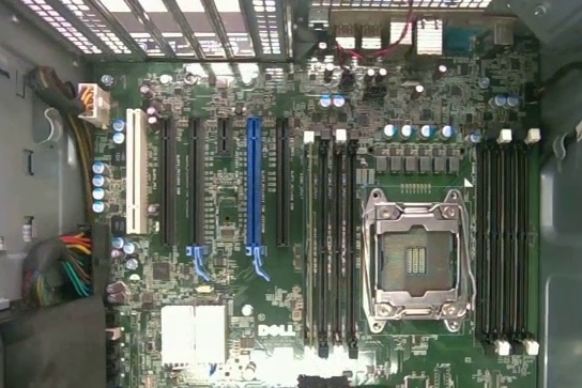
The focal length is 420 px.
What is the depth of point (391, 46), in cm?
28.1
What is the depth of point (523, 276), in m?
0.30
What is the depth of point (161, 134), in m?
0.30
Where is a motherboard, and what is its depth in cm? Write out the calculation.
Pixel: (318, 217)
Edges: (114, 238), (537, 242)
Apparent span = sqrt((537 - 114)**2 + (242 - 238)**2) = 423 px
True span ~ 30.5 cm
Depth = focal length * true span / apparent span = 420 * 30.5 / 423 = 30.3 cm
